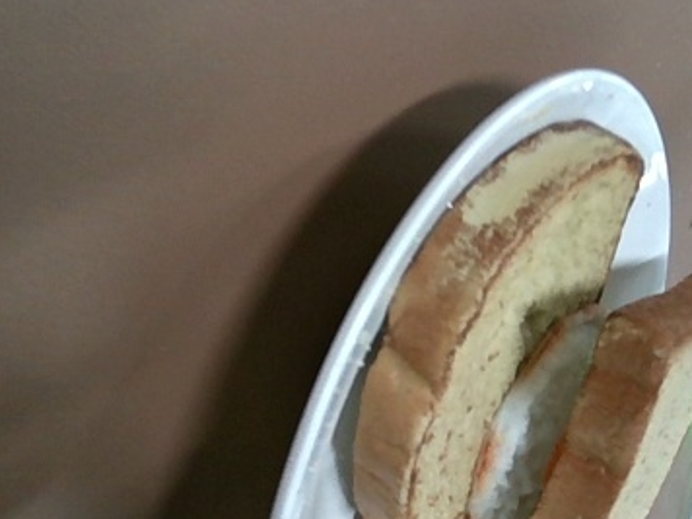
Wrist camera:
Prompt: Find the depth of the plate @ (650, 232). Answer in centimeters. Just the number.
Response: 25.9

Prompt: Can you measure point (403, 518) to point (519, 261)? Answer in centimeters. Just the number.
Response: 6.3

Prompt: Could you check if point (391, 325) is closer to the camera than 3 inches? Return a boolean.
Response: false

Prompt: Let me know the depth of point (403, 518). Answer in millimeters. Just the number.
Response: 165

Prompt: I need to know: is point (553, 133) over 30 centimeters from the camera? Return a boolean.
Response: false

